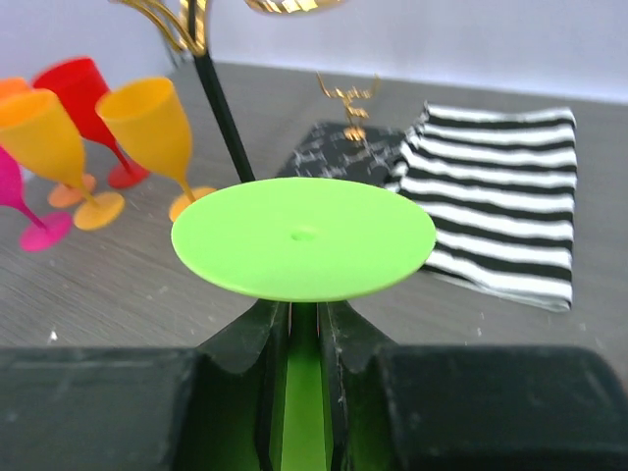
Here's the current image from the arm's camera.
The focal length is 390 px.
estimated depth of the spot at pixel (510, 176) (millimetres)	452
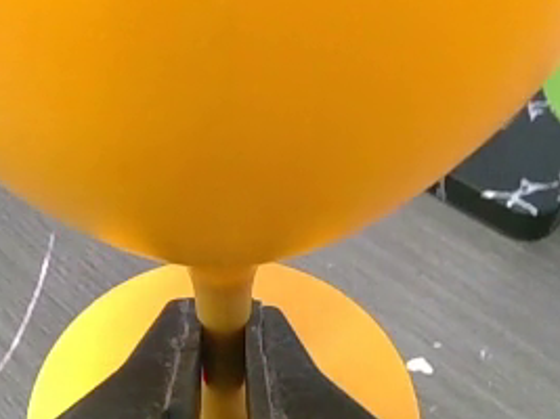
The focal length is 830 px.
estimated depth of the spot at pixel (443, 143) (millimetres)	76
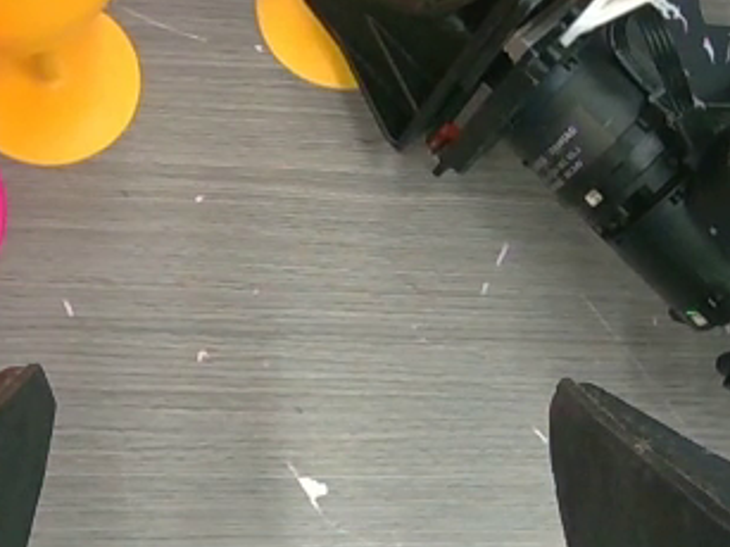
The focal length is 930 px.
estimated depth of the spot at pixel (322, 177) (millimetres)	399
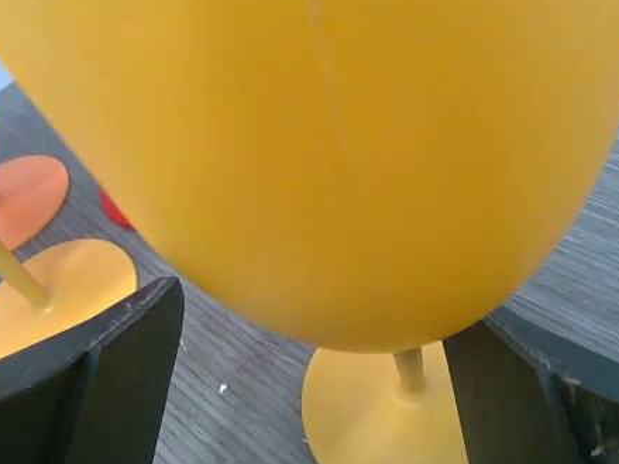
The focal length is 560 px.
estimated depth of the spot at pixel (79, 418) (millimetres)	88
